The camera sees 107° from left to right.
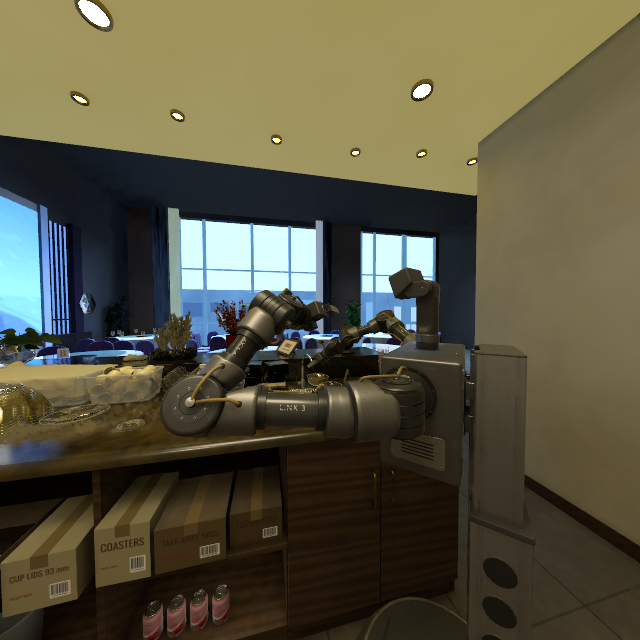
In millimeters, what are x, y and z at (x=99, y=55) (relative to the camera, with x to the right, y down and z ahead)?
(-1386, -1662, 1478)

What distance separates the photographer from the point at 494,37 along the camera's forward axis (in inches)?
54.68

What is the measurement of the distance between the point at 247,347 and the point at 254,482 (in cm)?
92.9

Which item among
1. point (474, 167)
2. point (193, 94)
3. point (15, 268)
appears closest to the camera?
point (193, 94)

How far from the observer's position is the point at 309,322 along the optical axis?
68.7 centimetres

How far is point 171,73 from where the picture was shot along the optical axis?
1.59 meters

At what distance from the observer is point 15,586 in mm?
711

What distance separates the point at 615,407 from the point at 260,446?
2022 mm

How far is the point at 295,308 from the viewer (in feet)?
1.91

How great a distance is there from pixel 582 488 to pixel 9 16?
4.38 m

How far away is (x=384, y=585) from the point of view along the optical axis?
105.2 centimetres

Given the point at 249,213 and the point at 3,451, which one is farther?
the point at 249,213

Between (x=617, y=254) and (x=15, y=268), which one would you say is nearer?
(x=617, y=254)

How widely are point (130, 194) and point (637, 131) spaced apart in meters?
9.39

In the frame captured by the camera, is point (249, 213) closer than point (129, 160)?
No

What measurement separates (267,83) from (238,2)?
1.435 ft

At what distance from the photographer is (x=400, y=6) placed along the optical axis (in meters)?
1.25

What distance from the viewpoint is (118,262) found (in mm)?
7104

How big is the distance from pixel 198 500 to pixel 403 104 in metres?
2.81

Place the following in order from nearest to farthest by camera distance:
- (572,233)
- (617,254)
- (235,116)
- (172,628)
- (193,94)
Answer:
(172,628) < (617,254) < (572,233) < (193,94) < (235,116)

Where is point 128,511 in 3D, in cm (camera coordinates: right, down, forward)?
(-69.0, 69.0, 84.7)

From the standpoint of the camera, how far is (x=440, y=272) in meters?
10.03

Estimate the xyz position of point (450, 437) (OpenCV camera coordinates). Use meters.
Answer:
(0.280, 0.252, 0.505)
